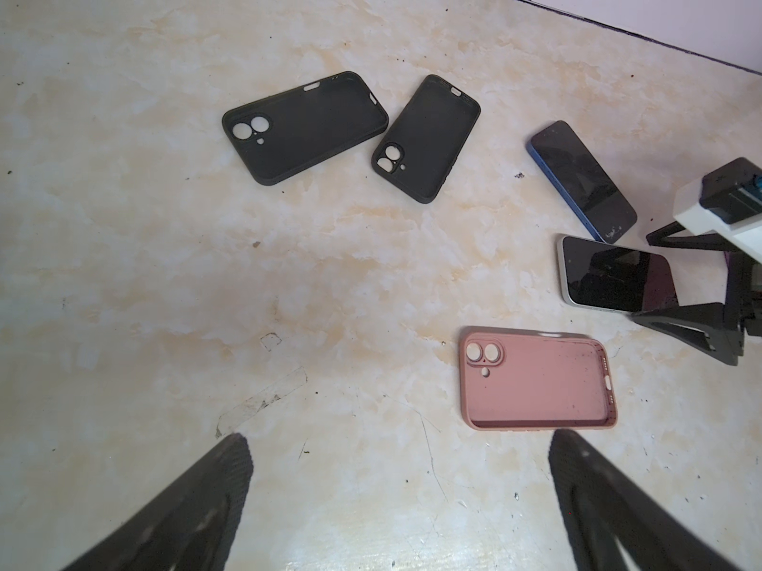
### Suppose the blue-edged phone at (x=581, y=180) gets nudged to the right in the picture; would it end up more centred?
no

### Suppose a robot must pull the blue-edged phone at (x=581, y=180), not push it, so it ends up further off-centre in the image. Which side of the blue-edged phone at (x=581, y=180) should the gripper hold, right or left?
right

